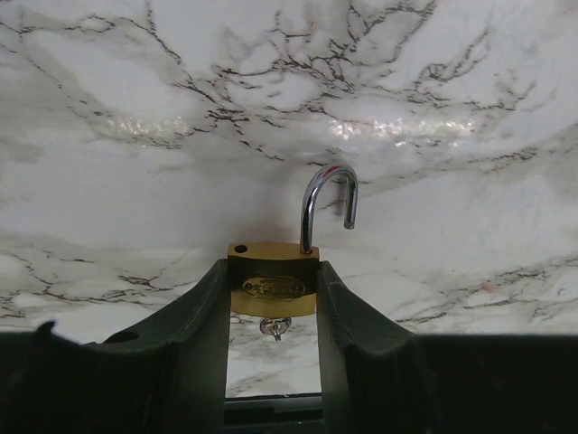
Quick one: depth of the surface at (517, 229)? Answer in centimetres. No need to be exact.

18 centimeters

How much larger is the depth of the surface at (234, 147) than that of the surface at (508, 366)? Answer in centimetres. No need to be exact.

11 centimeters

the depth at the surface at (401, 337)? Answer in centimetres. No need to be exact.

7 centimeters

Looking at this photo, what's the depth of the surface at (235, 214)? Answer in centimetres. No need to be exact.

16 centimeters

